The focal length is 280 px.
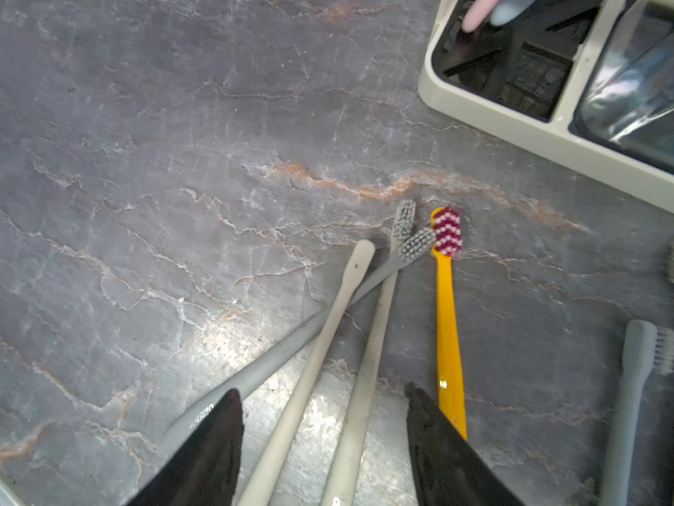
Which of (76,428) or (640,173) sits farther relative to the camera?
(76,428)

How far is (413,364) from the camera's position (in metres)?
0.153

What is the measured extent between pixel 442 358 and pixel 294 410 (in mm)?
82

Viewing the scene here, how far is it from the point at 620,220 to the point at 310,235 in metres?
0.159

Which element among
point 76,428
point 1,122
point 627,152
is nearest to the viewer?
point 627,152

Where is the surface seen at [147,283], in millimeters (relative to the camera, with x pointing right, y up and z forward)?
(-118, -18, 171)

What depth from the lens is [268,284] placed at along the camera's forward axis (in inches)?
6.45

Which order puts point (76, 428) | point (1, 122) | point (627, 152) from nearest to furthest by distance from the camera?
point (627, 152) < point (76, 428) < point (1, 122)

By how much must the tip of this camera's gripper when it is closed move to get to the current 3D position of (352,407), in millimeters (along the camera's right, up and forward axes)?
(12, -28, 56)

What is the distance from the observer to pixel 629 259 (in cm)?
14.9

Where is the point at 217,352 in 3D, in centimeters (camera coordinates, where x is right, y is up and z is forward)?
(-7.0, -5.4, 16.3)

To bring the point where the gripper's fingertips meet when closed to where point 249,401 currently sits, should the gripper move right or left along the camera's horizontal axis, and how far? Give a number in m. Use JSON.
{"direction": "left", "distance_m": 0.045}

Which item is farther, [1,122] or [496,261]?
[1,122]

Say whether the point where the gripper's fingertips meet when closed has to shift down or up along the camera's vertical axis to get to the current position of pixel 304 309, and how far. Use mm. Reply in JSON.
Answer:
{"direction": "up", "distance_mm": 19}

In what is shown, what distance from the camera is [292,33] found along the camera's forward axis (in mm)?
176

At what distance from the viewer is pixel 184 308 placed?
6.59 inches

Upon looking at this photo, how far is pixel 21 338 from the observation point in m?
0.176

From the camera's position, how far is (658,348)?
0.457ft

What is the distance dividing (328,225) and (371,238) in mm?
25

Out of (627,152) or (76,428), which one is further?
(76,428)

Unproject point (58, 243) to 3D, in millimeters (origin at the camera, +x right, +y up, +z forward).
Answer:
(-186, 6, 179)

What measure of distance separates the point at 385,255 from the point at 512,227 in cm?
6.7

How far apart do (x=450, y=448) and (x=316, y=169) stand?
137mm

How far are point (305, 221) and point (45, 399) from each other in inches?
7.65

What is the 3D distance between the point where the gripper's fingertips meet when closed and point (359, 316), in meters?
0.066

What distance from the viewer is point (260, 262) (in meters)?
0.165

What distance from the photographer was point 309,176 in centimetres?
16.7
